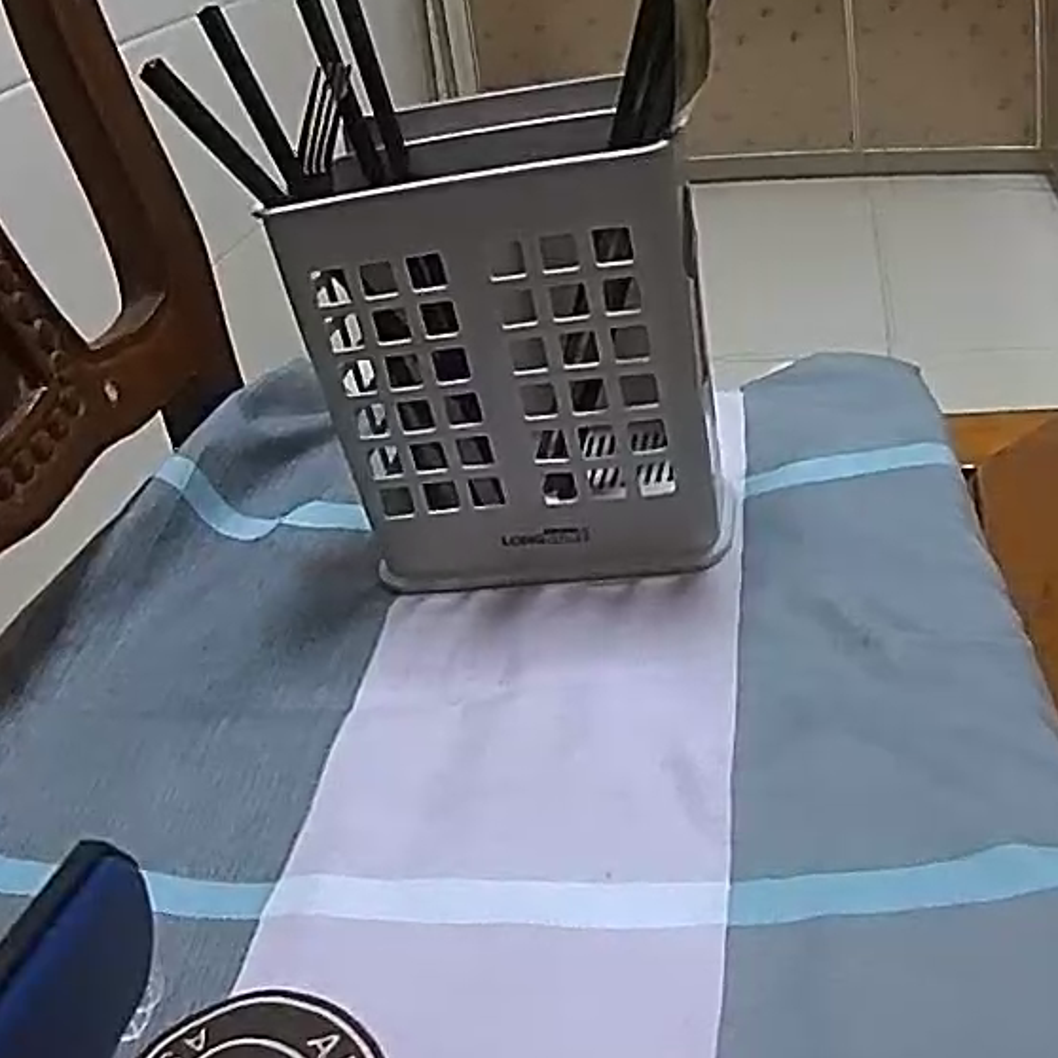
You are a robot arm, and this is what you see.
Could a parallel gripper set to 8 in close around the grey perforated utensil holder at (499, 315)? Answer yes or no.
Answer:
yes
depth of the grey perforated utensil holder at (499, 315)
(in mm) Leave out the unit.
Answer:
383
